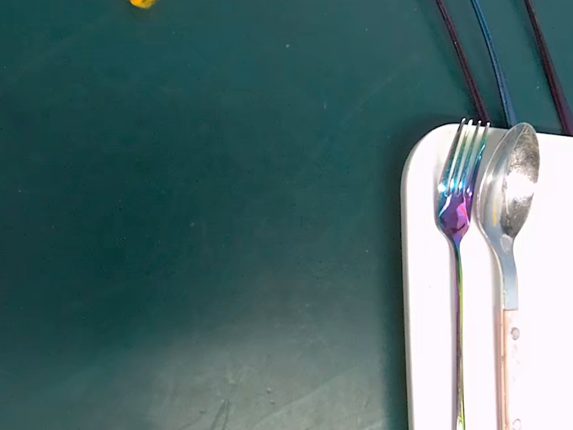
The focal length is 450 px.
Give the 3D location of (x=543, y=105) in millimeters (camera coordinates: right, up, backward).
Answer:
(167, 66, -271)

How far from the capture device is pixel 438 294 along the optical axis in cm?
23.5

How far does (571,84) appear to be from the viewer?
28.0 cm

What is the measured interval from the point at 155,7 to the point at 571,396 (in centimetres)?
30.3

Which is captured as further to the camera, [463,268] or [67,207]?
[463,268]

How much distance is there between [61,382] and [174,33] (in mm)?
143

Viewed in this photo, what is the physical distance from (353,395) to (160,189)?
128 millimetres

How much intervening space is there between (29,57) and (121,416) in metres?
0.140

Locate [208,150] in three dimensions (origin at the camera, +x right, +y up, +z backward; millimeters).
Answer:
(-34, 28, -208)

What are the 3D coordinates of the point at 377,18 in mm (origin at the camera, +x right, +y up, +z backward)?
(51, 102, -238)

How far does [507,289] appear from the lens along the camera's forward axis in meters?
0.239

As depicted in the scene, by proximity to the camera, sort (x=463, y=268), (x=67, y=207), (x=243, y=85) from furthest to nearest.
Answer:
(x=463, y=268), (x=243, y=85), (x=67, y=207)

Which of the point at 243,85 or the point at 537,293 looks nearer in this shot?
the point at 243,85

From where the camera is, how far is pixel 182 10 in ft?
0.684

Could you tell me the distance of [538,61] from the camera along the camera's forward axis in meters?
0.272

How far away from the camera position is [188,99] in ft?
0.680

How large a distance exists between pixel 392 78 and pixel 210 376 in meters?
0.166

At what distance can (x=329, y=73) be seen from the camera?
228mm

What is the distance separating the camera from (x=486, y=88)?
25.8 cm

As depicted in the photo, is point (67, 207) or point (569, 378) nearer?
point (67, 207)

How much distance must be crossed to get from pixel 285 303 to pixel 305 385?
3.7 centimetres

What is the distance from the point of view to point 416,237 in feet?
0.761

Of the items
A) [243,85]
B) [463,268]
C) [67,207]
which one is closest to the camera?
[67,207]
